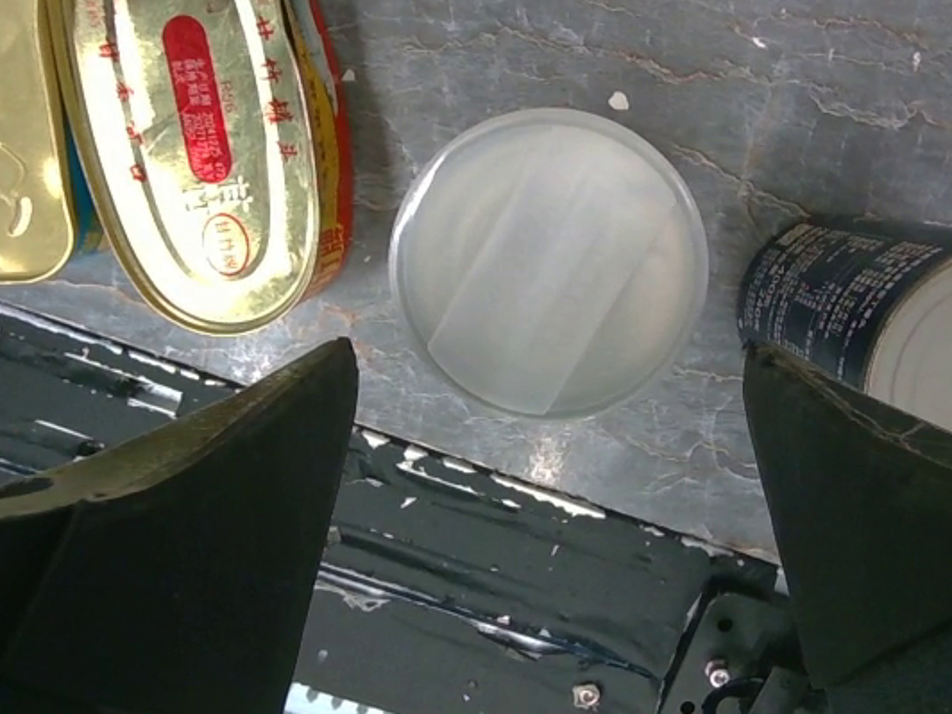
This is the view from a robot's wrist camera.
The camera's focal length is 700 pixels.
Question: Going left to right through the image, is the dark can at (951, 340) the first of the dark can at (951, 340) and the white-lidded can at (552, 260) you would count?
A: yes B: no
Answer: B: no

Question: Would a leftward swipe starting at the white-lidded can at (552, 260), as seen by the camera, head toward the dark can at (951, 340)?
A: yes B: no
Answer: B: no

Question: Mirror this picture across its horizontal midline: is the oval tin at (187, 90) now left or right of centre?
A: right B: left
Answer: B: left

